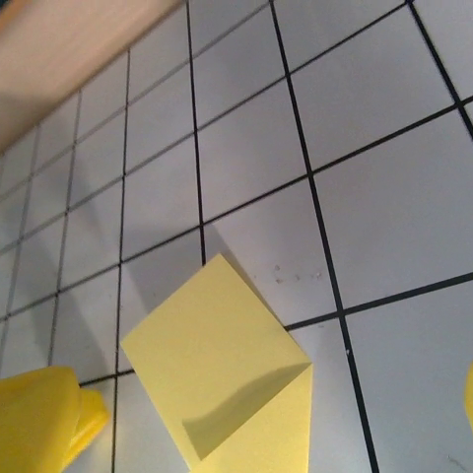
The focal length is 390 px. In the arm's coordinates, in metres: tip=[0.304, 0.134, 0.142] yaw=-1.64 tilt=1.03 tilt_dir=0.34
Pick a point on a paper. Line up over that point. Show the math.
Paper: at (212, 355)
Spot straight below the gripper: (416, 403)
Offset right in the picture ≈ -0.129 m
Offset up in the picture ≈ 0.036 m
Picture right, in the arm's axes = (cos(yaw), sin(yaw)) = (cos(-1.64), sin(-1.64)) = (-0.069, -0.998)
Picture up, in the arm's axes = (-sin(yaw), cos(yaw)) = (0.998, -0.069)
Move = offset right × picture right + offset up × picture up = -0.129 × (-0.069, -0.998) + 0.036 × (0.998, -0.069) = (0.045, 0.126) m
Target = tip + move = (0.304, 0.134) + (0.045, 0.126) = (0.349, 0.260) m
Length of the move = √(0.045² + 0.126²) = 0.134 m
Lined up before the move (within 0.02 m)? 0.134 ≥ 0.02, so no
